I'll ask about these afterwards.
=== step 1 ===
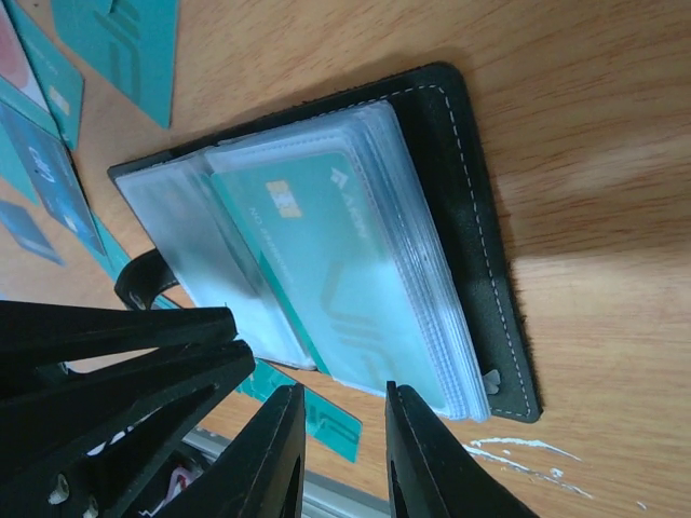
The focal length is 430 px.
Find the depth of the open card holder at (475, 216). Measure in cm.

The depth is 9.4 cm.

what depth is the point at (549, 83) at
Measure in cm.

Roughly 7.4 cm from the viewpoint.

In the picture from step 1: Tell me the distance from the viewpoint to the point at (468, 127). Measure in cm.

8.4 cm, roughly.

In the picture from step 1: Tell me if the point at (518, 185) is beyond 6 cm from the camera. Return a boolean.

True

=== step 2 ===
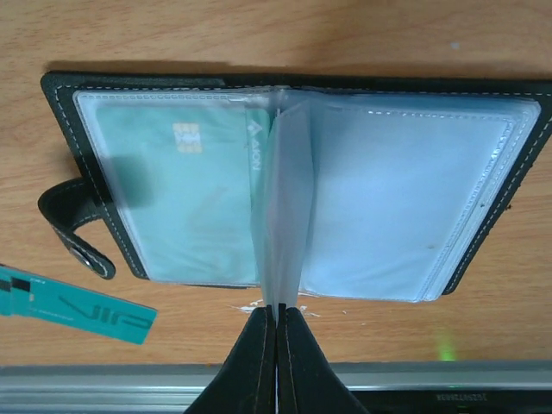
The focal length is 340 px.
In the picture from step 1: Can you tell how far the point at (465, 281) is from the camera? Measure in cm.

Close to 10.5 cm.

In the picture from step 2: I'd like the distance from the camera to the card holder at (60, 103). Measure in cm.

Roughly 10.5 cm from the viewpoint.

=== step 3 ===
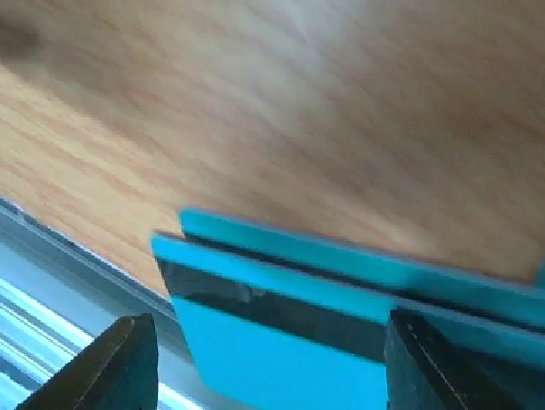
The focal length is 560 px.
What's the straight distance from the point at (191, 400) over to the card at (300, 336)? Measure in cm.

6.3 cm or so.

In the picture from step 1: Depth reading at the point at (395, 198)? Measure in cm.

9.3 cm, roughly.

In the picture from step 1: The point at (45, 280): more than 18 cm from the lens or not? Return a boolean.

True

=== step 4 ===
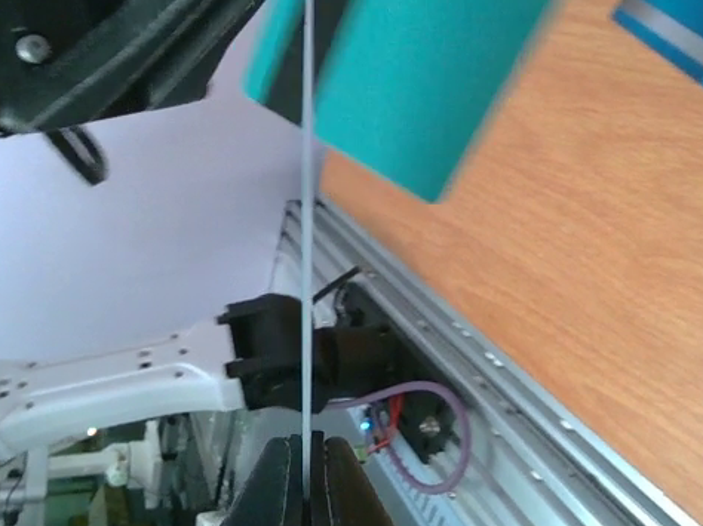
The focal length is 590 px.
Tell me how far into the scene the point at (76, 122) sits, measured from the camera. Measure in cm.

Its depth is about 15.5 cm.

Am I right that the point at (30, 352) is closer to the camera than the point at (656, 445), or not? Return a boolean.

False

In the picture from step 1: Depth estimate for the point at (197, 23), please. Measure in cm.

10.9 cm.

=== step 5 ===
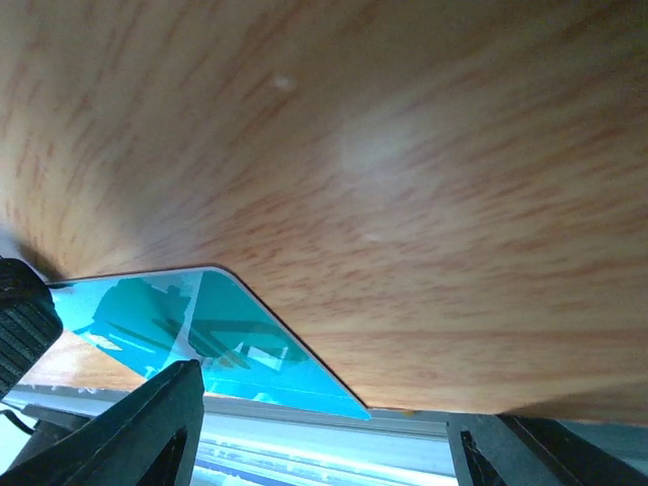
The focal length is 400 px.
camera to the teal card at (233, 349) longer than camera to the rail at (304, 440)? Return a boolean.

False

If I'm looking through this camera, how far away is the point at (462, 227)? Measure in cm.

Roughly 3.7 cm from the viewpoint.

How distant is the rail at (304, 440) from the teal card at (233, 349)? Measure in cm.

I get 7.8 cm.

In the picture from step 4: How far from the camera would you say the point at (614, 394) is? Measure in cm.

33.2 cm.

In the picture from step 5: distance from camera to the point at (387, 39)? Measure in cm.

I'd estimate 2.7 cm.

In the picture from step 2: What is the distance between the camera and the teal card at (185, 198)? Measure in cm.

12.6 cm or so.

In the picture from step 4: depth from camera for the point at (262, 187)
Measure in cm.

Approximately 75.3 cm.

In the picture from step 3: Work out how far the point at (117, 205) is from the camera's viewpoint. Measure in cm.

About 12.2 cm.

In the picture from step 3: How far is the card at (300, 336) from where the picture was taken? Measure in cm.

Close to 11.7 cm.

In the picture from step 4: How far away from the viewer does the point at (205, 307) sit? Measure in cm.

Roughly 79.5 cm from the viewpoint.

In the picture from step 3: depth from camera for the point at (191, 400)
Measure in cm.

I'd estimate 16.6 cm.

